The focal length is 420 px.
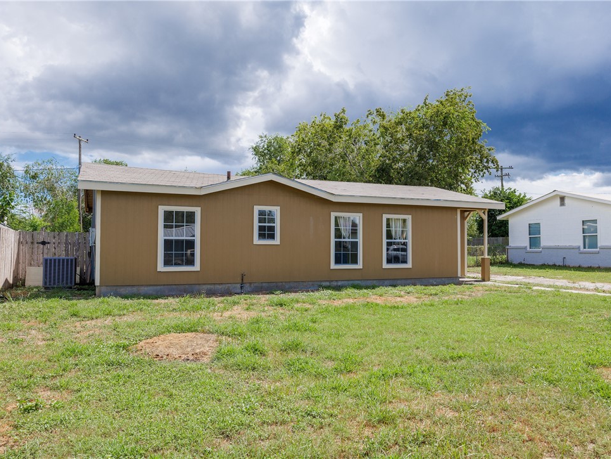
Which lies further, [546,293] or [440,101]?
[440,101]

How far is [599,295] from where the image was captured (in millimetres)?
10275

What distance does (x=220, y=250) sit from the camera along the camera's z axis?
1110 cm

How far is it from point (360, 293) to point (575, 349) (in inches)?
232

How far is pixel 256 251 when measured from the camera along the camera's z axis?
1147cm

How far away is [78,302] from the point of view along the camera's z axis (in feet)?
29.3

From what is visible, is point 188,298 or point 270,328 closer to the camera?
point 270,328

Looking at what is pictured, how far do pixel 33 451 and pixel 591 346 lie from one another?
623 cm

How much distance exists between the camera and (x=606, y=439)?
9.84 ft

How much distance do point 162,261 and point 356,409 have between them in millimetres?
8177

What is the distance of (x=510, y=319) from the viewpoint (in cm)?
737

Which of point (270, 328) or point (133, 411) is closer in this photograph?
point (133, 411)

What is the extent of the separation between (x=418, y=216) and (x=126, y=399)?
36.8 feet

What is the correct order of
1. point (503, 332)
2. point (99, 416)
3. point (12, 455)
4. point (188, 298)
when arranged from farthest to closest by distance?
point (188, 298), point (503, 332), point (99, 416), point (12, 455)

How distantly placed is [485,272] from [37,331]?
42.7 feet

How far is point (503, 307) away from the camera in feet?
28.3

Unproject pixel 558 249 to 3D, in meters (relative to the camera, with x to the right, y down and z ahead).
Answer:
(13.52, 1.06, 21.91)

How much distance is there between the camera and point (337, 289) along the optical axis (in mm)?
11836

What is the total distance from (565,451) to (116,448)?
10.2 ft

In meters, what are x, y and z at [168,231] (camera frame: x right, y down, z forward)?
(-3.46, 0.04, 10.71)

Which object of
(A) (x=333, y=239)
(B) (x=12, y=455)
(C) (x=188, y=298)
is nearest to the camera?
(B) (x=12, y=455)

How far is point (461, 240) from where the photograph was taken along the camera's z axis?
1548cm

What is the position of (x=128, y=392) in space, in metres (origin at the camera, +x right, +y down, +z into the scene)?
(-1.61, 1.48, 3.89)
